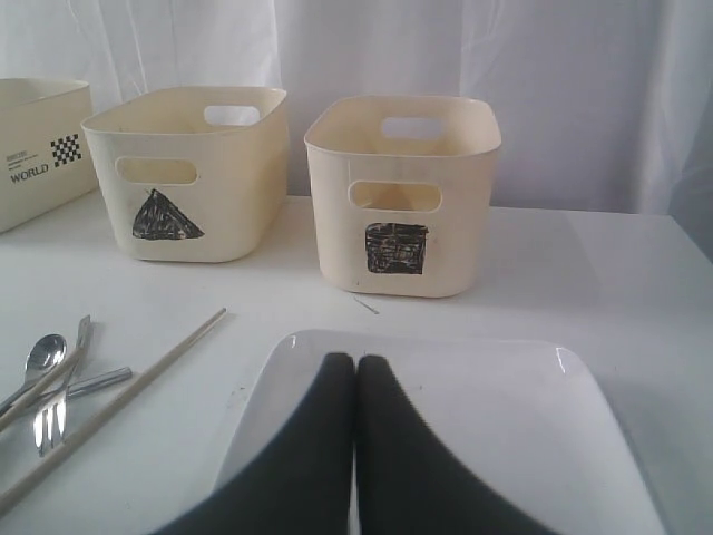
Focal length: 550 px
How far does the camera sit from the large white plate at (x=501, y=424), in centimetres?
I'd estimate 37.6 centimetres.
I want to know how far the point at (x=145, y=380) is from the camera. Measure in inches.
Close to 16.9 inches.
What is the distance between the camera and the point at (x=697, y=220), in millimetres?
I'd say 706 millimetres.
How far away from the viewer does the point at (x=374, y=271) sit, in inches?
Close to 20.3 inches.
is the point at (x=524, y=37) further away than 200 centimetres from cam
no
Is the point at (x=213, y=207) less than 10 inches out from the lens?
no
